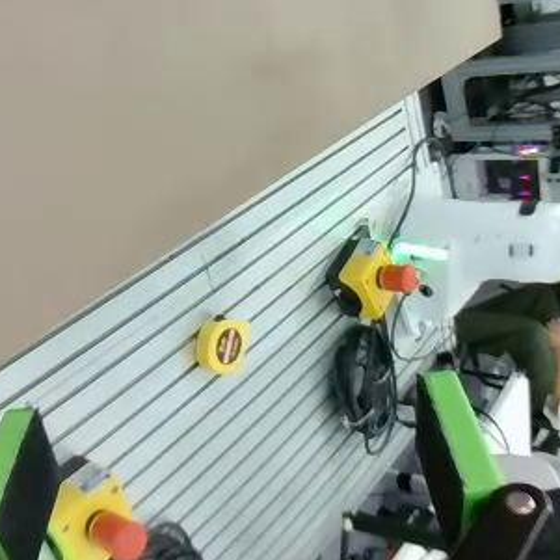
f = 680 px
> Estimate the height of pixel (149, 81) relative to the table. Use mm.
Measured up from the table, pixel (149, 81) is at 0 millimetres.
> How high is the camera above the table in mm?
The camera is 346 millimetres above the table.
